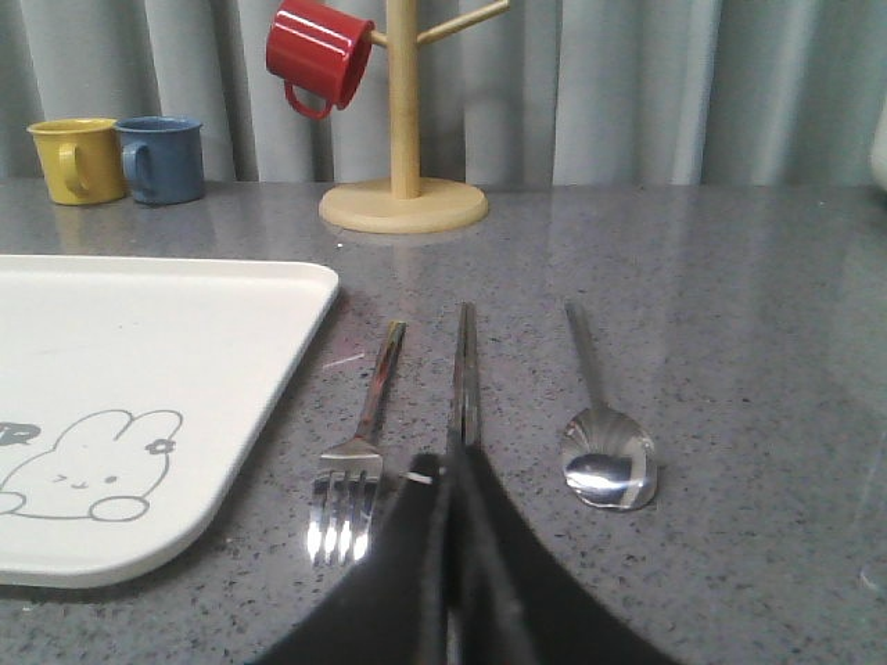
For the part of the tray at (146, 367) to be kept by the crop, which half of the frame should be trimmed off, right or left?
(A) right
(B) left

(A)

Scanning the photo from its right edge to its left, does the centre come before or after the tray at (146, 367)?
(A) before
(B) after

(A)

